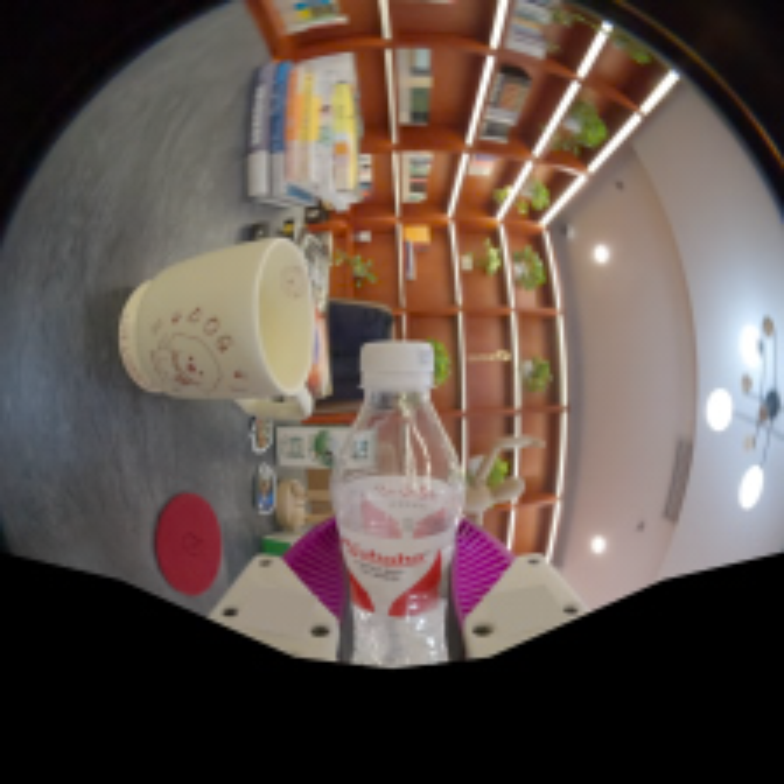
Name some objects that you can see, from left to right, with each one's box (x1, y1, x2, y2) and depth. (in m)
cream mug: [119, 238, 315, 420], 0.113 m
red round coaster: [154, 494, 220, 595], 0.170 m
wooden bookshelf: [245, 0, 668, 553], 2.367 m
green potted plant: [332, 252, 378, 287], 2.244 m
green potted plant: [483, 238, 504, 276], 2.170 m
green potted plant: [514, 245, 546, 290], 2.130 m
green potted plant: [518, 178, 550, 217], 1.743 m
green potted plant: [522, 357, 553, 392], 2.227 m

